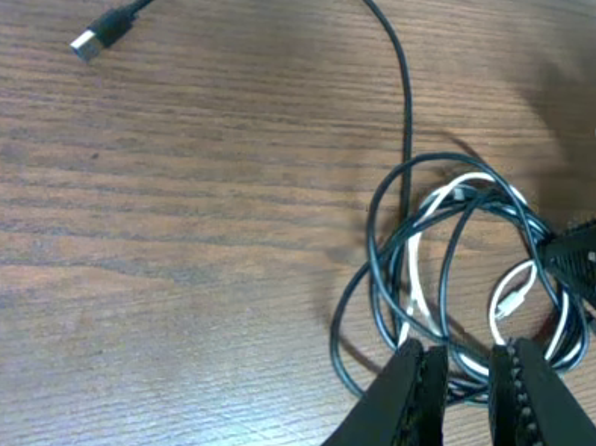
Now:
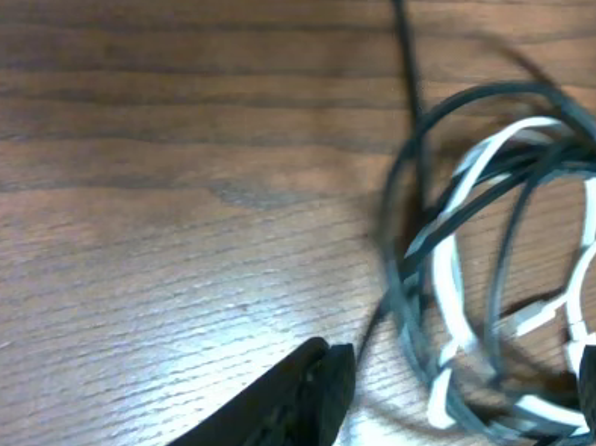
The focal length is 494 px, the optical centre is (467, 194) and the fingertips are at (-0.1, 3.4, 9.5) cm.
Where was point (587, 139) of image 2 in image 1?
[502, 190]
